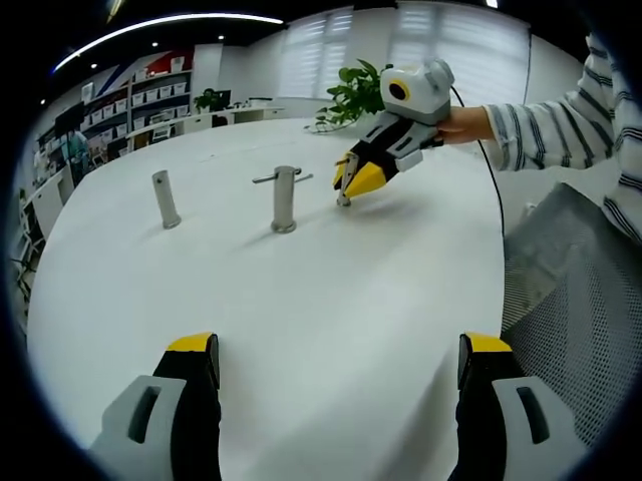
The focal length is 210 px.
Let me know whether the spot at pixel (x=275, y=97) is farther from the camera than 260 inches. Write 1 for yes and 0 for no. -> 0
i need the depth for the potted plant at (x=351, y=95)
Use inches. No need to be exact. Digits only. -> 27
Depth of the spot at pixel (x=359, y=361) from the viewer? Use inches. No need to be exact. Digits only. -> 5
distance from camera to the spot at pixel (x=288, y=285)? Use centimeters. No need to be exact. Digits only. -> 16
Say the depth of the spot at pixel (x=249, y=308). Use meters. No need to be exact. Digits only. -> 0.14
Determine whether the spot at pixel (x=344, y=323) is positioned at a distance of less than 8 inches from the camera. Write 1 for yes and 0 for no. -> 1
